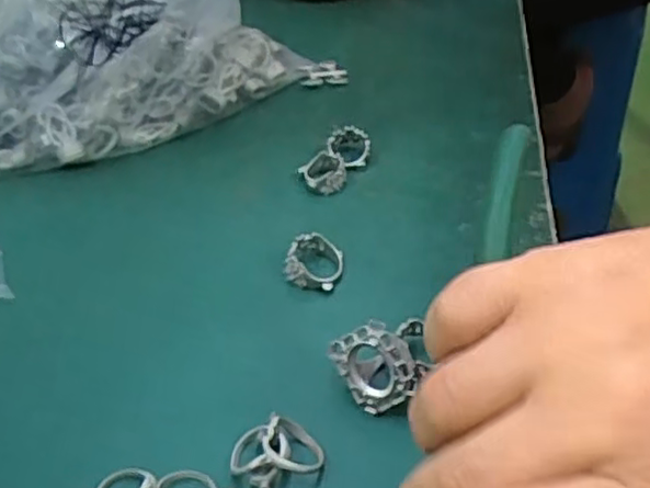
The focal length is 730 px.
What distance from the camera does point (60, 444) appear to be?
0.26 meters

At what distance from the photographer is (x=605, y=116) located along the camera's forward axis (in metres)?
1.17

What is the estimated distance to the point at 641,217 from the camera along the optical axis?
1.46 metres

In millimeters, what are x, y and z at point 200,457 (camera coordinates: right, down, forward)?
(-45, 77, 261)

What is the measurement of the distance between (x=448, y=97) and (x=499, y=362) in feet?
0.95

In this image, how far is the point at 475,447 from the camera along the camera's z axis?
0.18 m

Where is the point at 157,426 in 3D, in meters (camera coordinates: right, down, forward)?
(-0.063, 0.069, 0.272)

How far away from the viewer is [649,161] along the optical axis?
1438 millimetres

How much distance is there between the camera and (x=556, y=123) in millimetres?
1128

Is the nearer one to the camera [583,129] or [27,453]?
[27,453]

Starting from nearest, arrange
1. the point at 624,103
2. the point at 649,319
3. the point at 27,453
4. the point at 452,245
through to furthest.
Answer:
the point at 649,319, the point at 27,453, the point at 452,245, the point at 624,103

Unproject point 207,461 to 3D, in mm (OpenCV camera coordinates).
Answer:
(-42, 78, 260)

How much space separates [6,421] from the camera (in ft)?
0.89

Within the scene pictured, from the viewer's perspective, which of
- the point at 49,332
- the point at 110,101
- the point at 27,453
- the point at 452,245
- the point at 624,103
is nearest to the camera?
the point at 27,453

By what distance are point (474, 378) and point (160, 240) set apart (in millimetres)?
202

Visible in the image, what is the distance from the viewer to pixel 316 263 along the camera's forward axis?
337mm

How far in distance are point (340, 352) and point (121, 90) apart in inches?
8.60

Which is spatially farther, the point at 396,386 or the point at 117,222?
the point at 117,222

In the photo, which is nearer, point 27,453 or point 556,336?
point 556,336

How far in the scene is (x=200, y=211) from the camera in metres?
0.36

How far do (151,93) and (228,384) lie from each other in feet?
0.65

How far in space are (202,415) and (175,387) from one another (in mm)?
18

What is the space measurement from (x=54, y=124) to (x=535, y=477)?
1.040 ft
